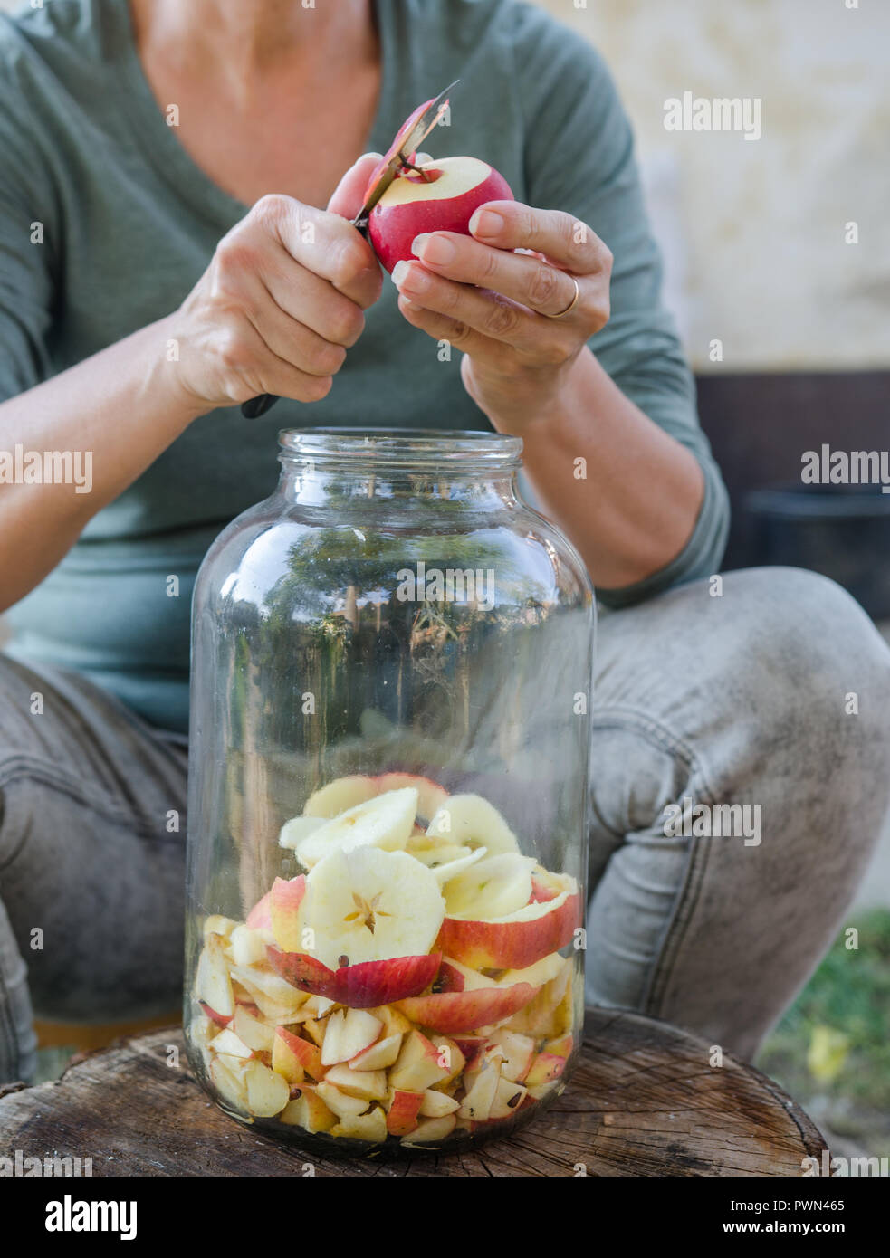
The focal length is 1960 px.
(1) Can you estimate how wide the chopped apple piece located at [512, 934] actually is?
Solution: Roughly 6.0 centimeters
(2) For a 8 centimeters opening, is the large glass jar narrow enough? (Y/N)
Solution: N
(3) longest dimension the paring knife
Solution: Roughly 17.1 centimeters
(4) What's the physical length of the large glass jar?
Solution: Roughly 32.0 centimeters
(5) What's the z-distance of the apple core slice located at [363, 828] from the camera?
Solution: Roughly 82.8 centimeters
